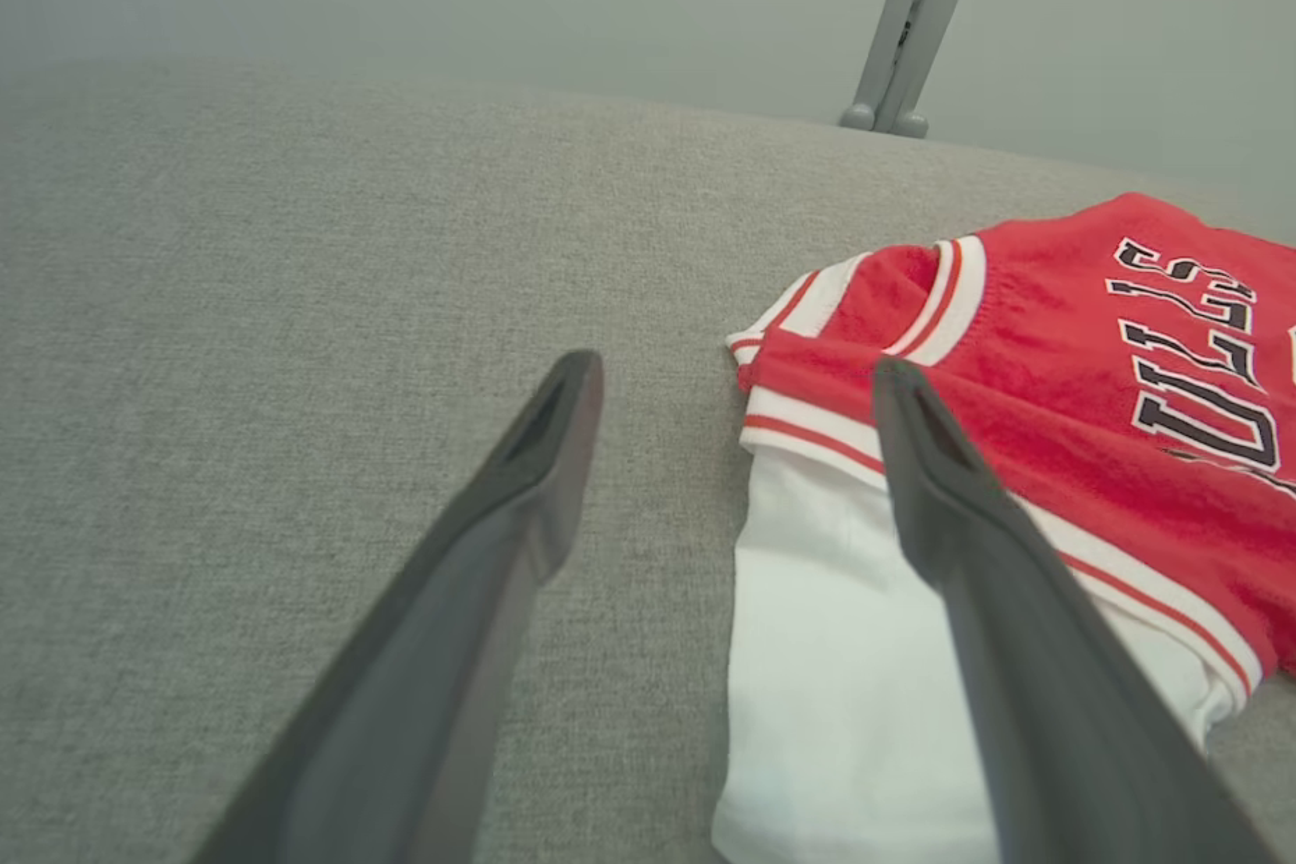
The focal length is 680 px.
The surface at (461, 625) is 3.8 in above the table.
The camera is 6.4 in above the table.
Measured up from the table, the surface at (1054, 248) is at 0.9 in.
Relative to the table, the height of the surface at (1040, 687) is 4.1 in.
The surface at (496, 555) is 3.7 in above the table.
